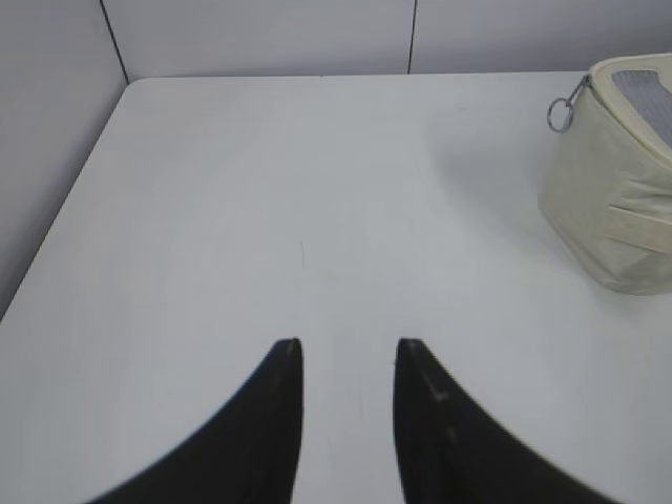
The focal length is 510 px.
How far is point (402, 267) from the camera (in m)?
0.493
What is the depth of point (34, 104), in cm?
55.6
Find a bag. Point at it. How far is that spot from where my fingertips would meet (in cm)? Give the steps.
Where the fingertips would meet: at (345, 370), depth ≈ 12.0 cm
Bag: at (605, 198), depth ≈ 42.6 cm
Ahead = object depth − fingertip depth = 42.6 − 12.0 = 30.6 cm
Right of the fingertips ≈ 21.8 cm
Down from the fingertips ≈ -6.1 cm
Distance = √(ahead² + right² + down²) = √(30.6² + 21.8² + (-6.1)²) = 38.1 cm
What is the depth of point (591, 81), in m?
0.423
